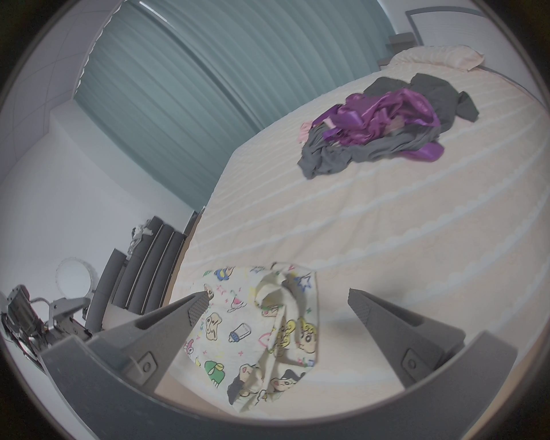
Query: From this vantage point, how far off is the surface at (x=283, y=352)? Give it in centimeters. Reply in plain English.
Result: The distance from the camera to the surface at (x=283, y=352) is 15.1 centimeters.
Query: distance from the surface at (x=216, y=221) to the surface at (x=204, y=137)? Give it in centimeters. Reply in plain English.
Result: The real-world distance between the surface at (x=216, y=221) and the surface at (x=204, y=137) is approximately 137.8 centimeters.
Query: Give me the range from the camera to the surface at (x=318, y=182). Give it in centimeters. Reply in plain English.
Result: Seen from the camera, the surface at (x=318, y=182) lies at a depth of 32.7 centimeters.
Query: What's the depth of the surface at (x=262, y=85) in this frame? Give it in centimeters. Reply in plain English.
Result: In this image, the depth of the surface at (x=262, y=85) is roughly 104.0 centimeters.
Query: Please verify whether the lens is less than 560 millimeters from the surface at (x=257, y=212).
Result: Yes.
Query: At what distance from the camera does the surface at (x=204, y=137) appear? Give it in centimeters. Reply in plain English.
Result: The surface at (x=204, y=137) sits 141.1 centimeters from the camera.
